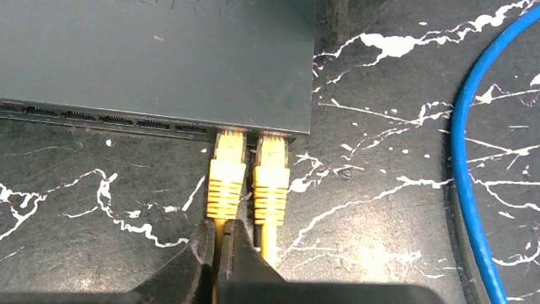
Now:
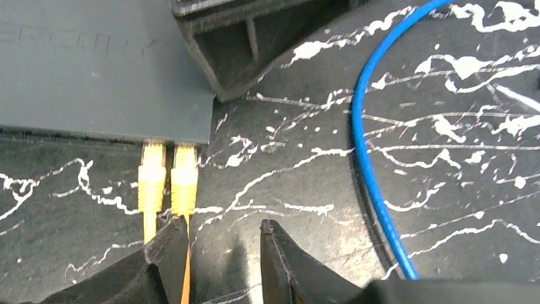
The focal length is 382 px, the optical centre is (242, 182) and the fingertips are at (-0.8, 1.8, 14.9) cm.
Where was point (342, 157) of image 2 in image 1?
[435, 190]
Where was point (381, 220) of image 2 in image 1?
[484, 276]
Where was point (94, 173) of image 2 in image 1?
[118, 189]
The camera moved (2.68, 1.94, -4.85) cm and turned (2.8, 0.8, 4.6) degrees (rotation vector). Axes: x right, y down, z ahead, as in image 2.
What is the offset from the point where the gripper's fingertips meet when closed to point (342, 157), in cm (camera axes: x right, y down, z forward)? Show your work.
In image 1: (435, 190)
Lens distortion: small
Without the rotation = (435, 190) rotated by (-2.8, -0.8, -4.6) degrees = (429, 193)
Disparity in x = 429 - 342 = 87 px
Pixels from centre = 429 - 242 = 187 px
Depth = (focal length * move right - pixels from centre * move ahead) / disparity = (382 * 2.68 - 187 * (-4.85)) / 87 = (1023.76 - (-906.95)) / 87 = 1930.71 / 87 = 22.2 cm
Right of the camera = (x - centre x) * depth / focal length = (342 - 242) * 22.2 / 382 = 5.8 cm
Down from the camera = (y - centre y) * depth / focal length = (157 - 182) * 22.2 / 382 = -1.5 cm
From the fingertips = (right, down, depth) - fingertips = (5.8, -1.5, 22.2) - (-0.8, 1.8, 14.9) = (6.6, -3.3, 7.3) cm
Between the fingers? no
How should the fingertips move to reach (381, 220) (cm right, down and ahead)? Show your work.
In image 1: (484, 276)
Lens distortion: small
Without the rotation = (484, 276) rotated by (-2.8, -0.8, -4.6) degrees = (487, 275)
Disparity in x = 487 - 381 = 106 px
Pixels from centre = 487 - 242 = 245 px
Depth = (focal length * move right - pixels from centre * move ahead) / disparity = (382 * 2.68 - 245 * (-4.85)) / 106 = (1023.76 - (-1188.25)) / 106 = 2212.01 / 106 = 20.9 cm
Right of the camera = (x - centre x) * depth / focal length = (381 - 242) * 20.9 / 382 = 7.6 cm
Down from the camera = (y - centre y) * depth / focal length = (220 - 182) * 20.9 / 382 = 2.1 cm
From the fingertips = (right, down, depth) - fingertips = (7.6, 2.1, 20.9) - (-0.8, 1.8, 14.9) = (8.4, 0.3, 6.0) cm
Between the fingers? no
